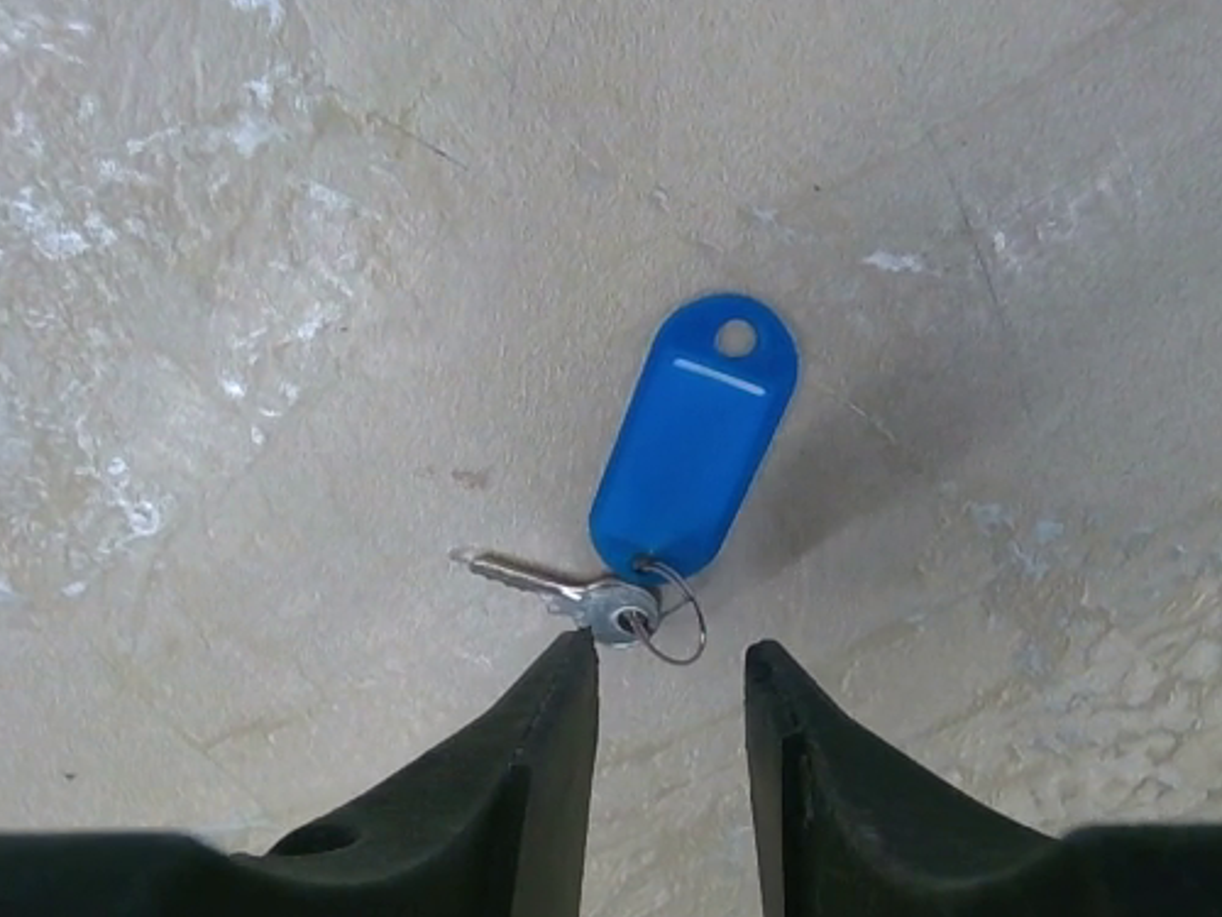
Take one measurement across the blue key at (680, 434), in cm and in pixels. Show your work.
Real size ≈ 2.1 cm
Opposite edges: (627, 413), (759, 465)
Apparent size = √((759 − 627)² + (465 − 413)²) = 142 px
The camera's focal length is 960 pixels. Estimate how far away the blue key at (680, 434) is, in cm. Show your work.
Depth = focal length × real size ÷ apparent size = 960 × 2.1 ÷ 142 = 14.2 cm
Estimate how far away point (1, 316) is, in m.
0.135
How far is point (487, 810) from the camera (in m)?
0.084
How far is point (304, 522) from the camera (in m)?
0.154
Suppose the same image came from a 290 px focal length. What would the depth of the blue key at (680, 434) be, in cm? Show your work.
Depth = focal length × real size ÷ apparent size = 290 × 2.1 ÷ 142 = 4.3 cm
